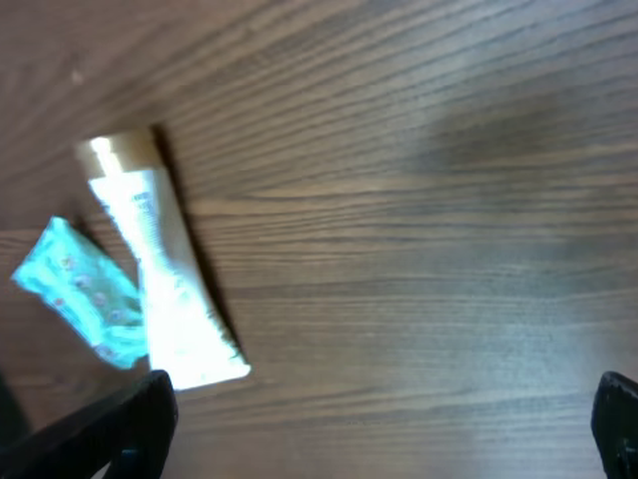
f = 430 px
For the fingers to line up with the pale green wipes packet, the hand should shift 25.2 centimetres to the left.
The remaining forward travel before the fingers are even with the white tube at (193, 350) is 19.6 centimetres.
